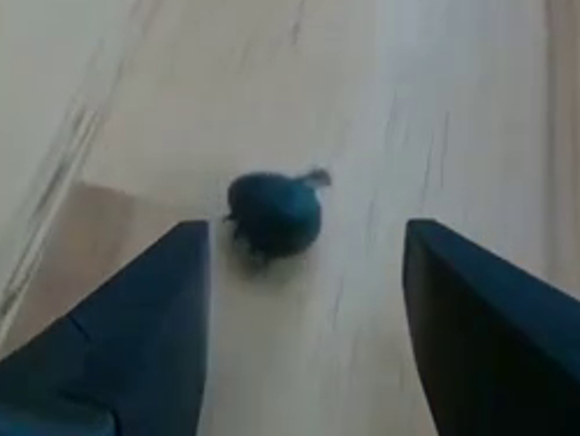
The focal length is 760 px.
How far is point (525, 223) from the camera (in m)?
0.131
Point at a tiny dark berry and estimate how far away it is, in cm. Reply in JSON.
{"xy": [274, 214], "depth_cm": 12.0}
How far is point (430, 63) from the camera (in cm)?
15.1
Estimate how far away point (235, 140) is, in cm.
13.8
